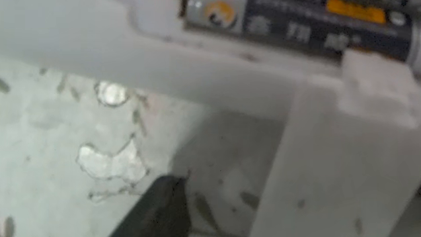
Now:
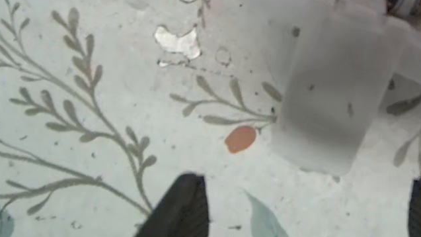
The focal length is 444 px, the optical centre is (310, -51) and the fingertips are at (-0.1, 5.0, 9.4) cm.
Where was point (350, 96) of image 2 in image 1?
[358, 208]
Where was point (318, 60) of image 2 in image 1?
[312, 168]
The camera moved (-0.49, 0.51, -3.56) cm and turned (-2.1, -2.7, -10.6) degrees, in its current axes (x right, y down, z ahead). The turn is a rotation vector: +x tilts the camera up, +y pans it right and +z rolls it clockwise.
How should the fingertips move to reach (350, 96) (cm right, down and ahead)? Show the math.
Same point in image 1: (358, 208)
Lens distortion: small
With the camera's turn undone = (358, 208) rotated by (2.1, 2.7, 10.6) degrees = (332, 194)
Disparity in y = 194 − 96 = 98 px
Pixels from centre = 194 − (-51) = 245 px
Depth = (focal length × move down − pixels from centre × move ahead) ÷ disparity = (444 × 0.51 − 245 × (-3.56)) ÷ 98 = (226.44 − (-872.2)) ÷ 98 = 1098.64 ÷ 98 = 11.2 cm
Right of the camera ≈ 1.0 cm
Down from the camera ≈ 3.5 cm
From the fingertips = (right, down, depth) − fingertips = (1.0, 3.5, 11.2) − (-0.1, 5.0, 9.4) = (1.1, -1.5, 1.8) cm
If I closed now, would that point be between the fingertips? no
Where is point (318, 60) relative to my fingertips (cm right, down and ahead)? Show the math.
Same point in image 1: (312, 168)
Lens distortion: small
With the camera's turn undone = (312, 168) rotated by (2.1, 2.7, 10.6) degrees = (294, 147)
Disparity in y = 147 − 60 = 87 px
Pixels from centre = 147 − (-51) = 198 px
Depth = (focal length × move down − pixels from centre × move ahead) ÷ disparity = (444 × 0.51 − 198 × (-3.56)) ÷ 87 = (226.44 − (-704.88)) ÷ 87 = 931.32 ÷ 87 = 10.7 cm
Right of the camera ≈ 0.2 cm
Down from the camera ≈ 2.5 cm
From the fingertips = (right, down, depth) − fingertips = (0.2, 2.5, 10.7) − (-0.1, 5.0, 9.4) = (0.3, -2.5, 1.3) cm
If I closed now, would that point be between the fingertips? no
